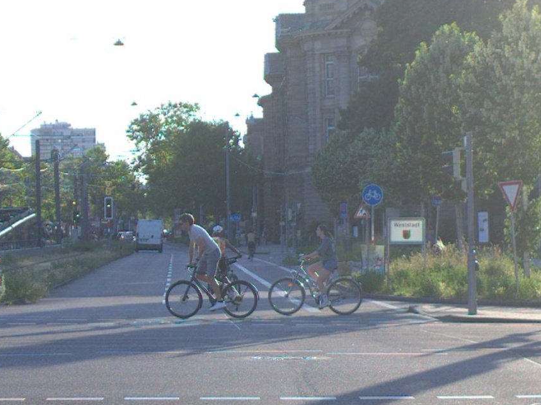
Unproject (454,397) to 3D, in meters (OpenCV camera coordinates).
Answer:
(1.69, 1.78, 20.10)

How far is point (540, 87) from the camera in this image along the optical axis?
57573mm

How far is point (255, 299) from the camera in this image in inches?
1591

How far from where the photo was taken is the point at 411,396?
20.2 metres

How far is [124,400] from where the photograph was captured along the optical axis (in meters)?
19.9

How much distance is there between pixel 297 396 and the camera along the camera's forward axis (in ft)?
66.1

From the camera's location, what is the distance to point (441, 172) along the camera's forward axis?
69.8 meters

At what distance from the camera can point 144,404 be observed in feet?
63.5

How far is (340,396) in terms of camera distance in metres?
20.1

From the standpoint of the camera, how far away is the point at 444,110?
6938 centimetres
